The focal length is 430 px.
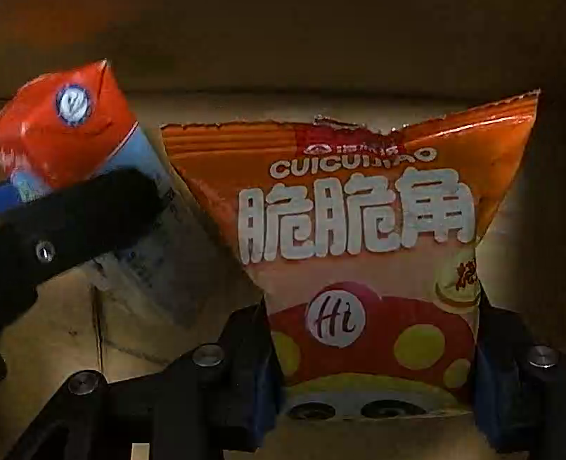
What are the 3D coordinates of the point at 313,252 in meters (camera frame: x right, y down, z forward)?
(0.006, 0.004, 0.083)

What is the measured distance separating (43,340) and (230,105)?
0.192 meters

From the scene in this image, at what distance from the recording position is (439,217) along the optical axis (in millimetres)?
79

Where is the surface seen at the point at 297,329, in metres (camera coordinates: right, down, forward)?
(0.002, 0.020, 0.086)

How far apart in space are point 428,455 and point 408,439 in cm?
1.3

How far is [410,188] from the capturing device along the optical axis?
0.081 m

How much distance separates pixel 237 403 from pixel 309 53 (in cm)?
11.3

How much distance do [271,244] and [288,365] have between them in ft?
0.085

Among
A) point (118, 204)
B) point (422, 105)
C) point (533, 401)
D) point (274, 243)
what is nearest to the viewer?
point (533, 401)

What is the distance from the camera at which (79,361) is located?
23.3 centimetres

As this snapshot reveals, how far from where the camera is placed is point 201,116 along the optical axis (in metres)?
0.187

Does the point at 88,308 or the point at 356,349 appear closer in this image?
the point at 356,349

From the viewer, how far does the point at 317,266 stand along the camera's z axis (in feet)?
0.272

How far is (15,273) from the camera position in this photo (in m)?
0.087

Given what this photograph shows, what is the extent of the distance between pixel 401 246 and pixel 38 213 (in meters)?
0.084

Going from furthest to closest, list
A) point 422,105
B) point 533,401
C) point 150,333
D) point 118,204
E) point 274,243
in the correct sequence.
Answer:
point 150,333 > point 422,105 > point 118,204 > point 274,243 > point 533,401

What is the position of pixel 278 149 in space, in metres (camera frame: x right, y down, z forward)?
(-0.001, -0.017, 0.089)

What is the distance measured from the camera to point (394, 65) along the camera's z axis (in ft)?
0.460

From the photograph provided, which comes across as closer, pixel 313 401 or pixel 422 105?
pixel 313 401

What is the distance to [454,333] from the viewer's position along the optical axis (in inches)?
3.18

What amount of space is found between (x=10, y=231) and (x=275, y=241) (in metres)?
0.063

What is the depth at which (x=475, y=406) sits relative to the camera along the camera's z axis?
0.082 m

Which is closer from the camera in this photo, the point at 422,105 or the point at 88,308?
the point at 422,105
